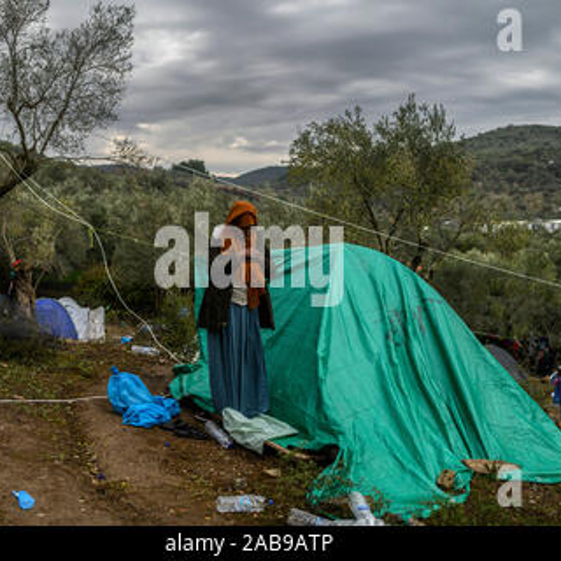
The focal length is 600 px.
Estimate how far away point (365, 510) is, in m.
4.55
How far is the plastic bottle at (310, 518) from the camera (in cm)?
455.1
